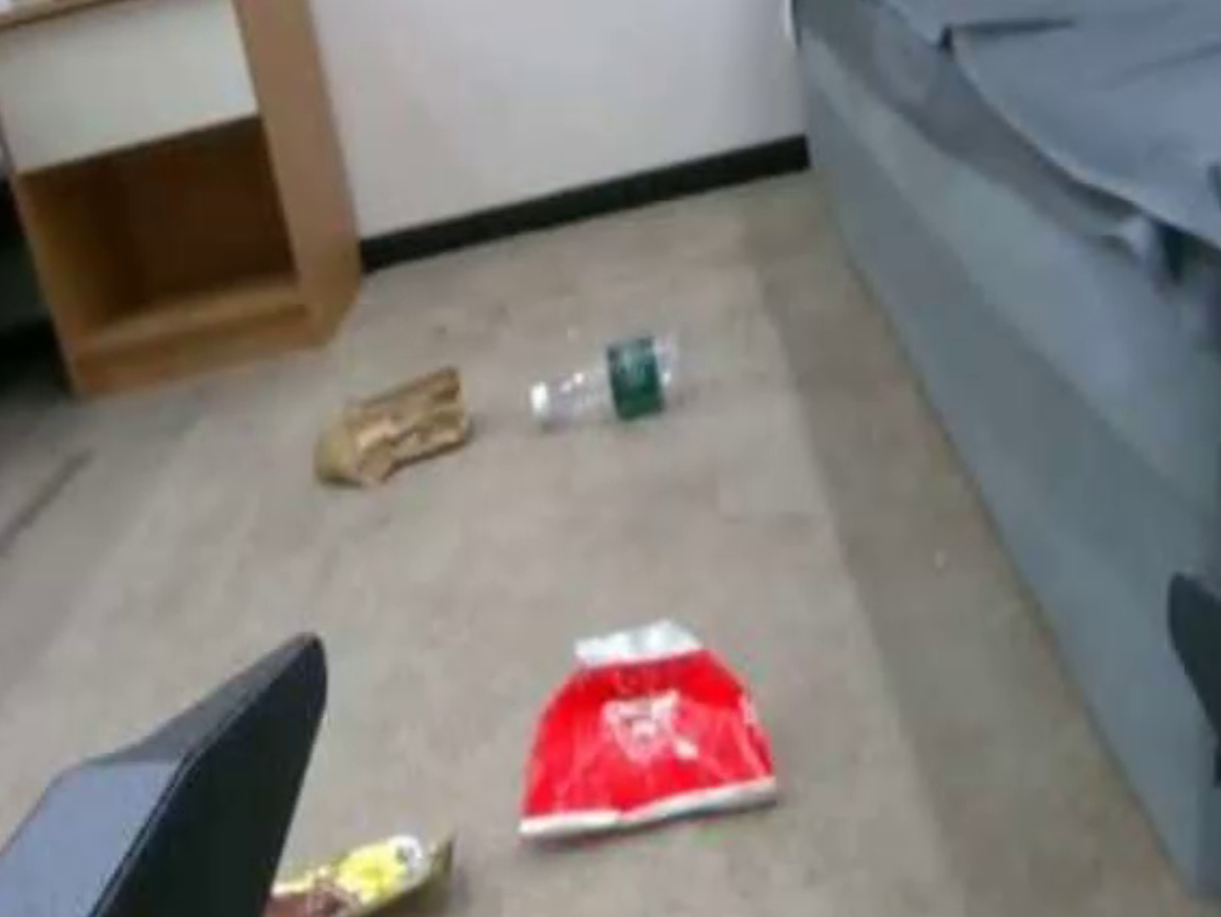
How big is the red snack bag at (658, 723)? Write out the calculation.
Physical size ~ 14.8 cm
Edge pixels: (534, 745), (753, 707)
Apparent size = sqrt((753 - 534)**2 + (745 - 707)**2) = 222 px
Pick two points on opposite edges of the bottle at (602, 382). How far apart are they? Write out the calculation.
Physical size ~ 16.6 cm
Edge pixels: (531, 390), (677, 374)
Apparent size = sqrt((677 - 531)**2 + (390 - 374)**2) = 147 px
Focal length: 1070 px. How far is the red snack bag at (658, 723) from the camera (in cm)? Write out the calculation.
Distance from the camera = focal length * physical size / apparent size = 1070 * 14.8 / 222 = 71.3 cm
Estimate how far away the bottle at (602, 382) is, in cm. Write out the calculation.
Distance from the camera = focal length * physical size / apparent size = 1070 * 16.6 / 147 = 120.8 cm
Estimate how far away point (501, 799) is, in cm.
74.6
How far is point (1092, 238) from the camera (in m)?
0.527
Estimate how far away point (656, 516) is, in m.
1.026
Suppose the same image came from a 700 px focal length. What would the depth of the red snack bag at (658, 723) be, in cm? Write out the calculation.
Distance from the camera = focal length * physical size / apparent size = 700 * 14.8 / 222 = 46.7 cm
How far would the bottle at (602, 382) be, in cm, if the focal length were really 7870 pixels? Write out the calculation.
Distance from the camera = focal length * physical size / apparent size = 7870 * 16.6 / 147 = 888.7 cm
